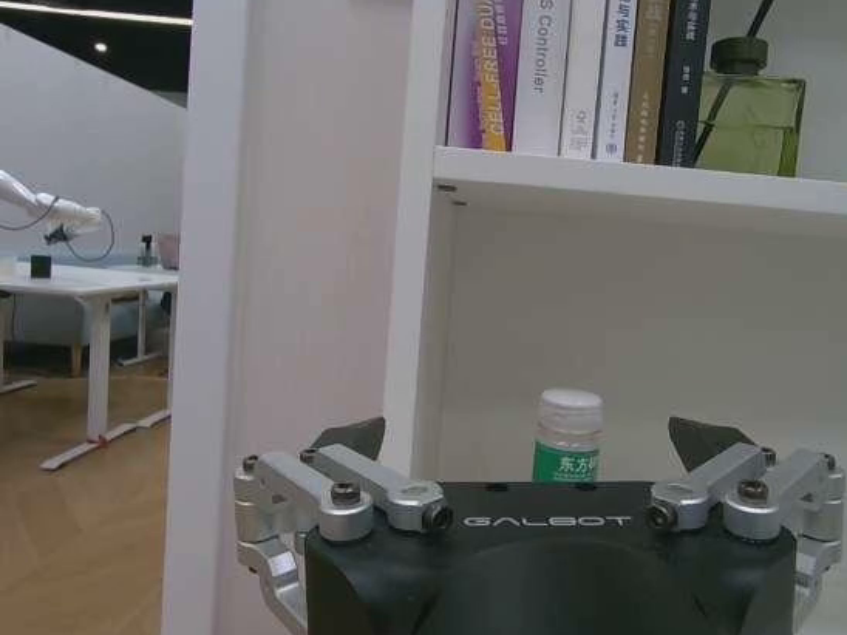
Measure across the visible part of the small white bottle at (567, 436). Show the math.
Real span ≈ 3.8 cm
Endpoints: (536, 434), (599, 438)
Span in the image = √((599 - 536)² + (438 - 434)²) = 63 px
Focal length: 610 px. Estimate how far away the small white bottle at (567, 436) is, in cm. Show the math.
Depth = focal length · real span / span in the image = 610 · 3.8 / 63 = 36.8 cm
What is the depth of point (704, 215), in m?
0.421
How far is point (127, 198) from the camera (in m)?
4.518
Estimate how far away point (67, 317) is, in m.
3.530
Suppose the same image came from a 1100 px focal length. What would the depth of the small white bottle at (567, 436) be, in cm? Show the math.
Depth = focal length · real span / span in the image = 1100 · 3.8 / 63 = 66.3 cm
